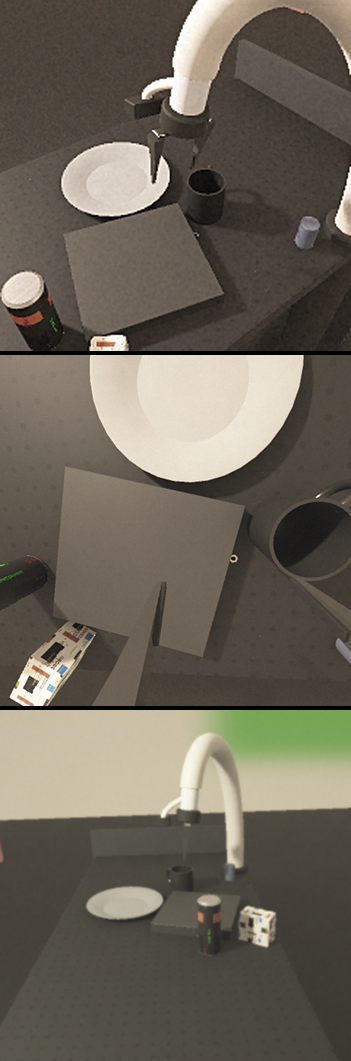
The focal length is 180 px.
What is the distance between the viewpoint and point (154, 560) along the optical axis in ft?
0.751

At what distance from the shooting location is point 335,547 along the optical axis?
0.165 metres

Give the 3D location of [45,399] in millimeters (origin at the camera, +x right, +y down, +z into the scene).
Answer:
(-162, -165, 240)

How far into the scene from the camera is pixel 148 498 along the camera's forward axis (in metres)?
0.216

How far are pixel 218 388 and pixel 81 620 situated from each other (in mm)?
340

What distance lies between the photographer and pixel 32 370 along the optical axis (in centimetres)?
23.5

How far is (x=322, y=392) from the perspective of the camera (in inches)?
7.66

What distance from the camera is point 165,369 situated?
8.26 inches

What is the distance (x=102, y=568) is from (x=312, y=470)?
0.284 m

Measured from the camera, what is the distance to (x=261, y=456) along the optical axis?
0.215 m

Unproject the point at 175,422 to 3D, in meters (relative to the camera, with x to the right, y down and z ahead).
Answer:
(0.000, -0.128, 0.218)

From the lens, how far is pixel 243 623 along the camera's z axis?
0.840 ft

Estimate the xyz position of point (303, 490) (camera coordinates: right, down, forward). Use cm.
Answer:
(15.4, -4.8, 21.4)

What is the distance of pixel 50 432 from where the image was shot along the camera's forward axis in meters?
0.246

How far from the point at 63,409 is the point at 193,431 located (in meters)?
0.168

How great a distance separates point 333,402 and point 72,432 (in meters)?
0.309

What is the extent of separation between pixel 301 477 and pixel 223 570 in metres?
0.144

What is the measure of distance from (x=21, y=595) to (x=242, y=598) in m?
0.289
